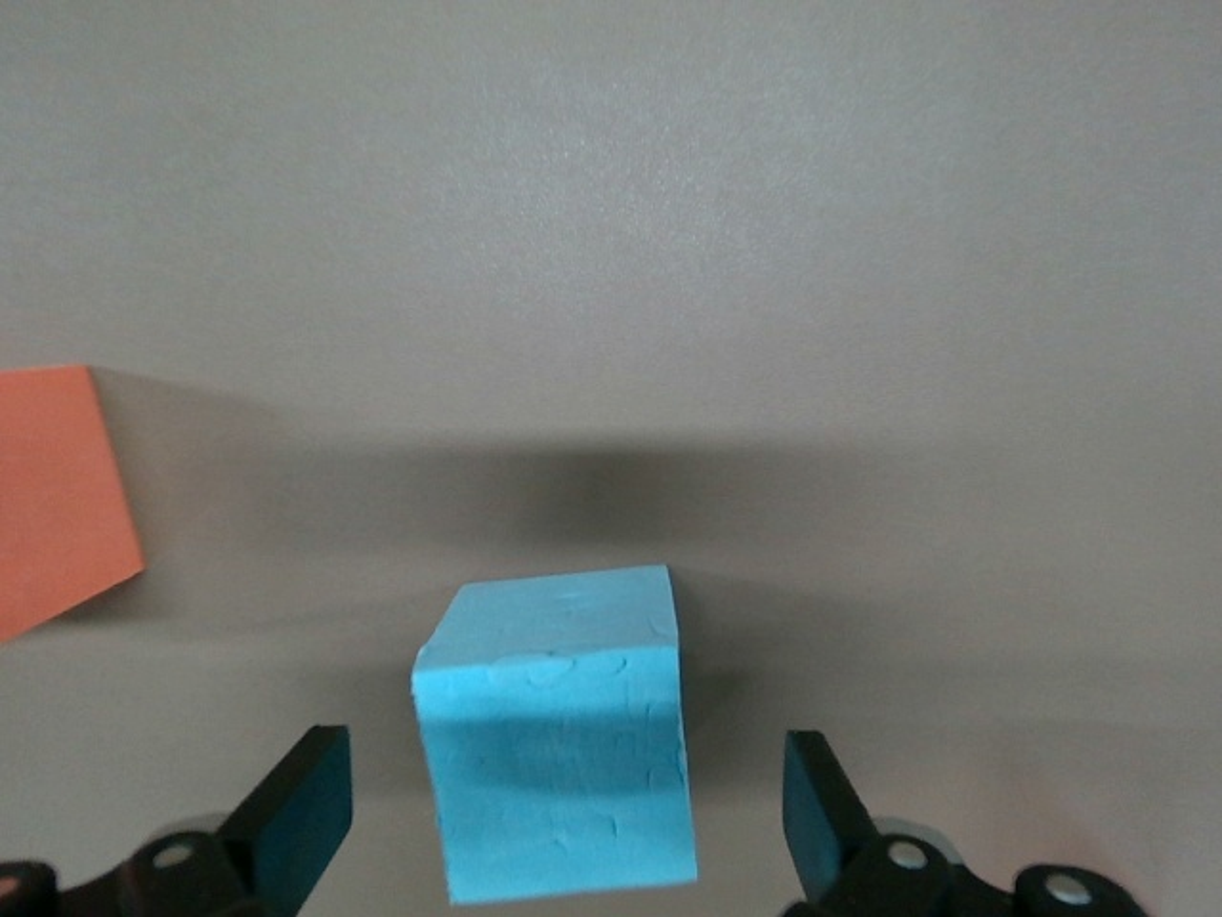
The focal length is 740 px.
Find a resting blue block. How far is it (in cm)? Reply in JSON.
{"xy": [545, 679], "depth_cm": 15.4}
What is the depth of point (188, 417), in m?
0.21
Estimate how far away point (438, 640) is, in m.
0.17
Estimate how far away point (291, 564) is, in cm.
21.8
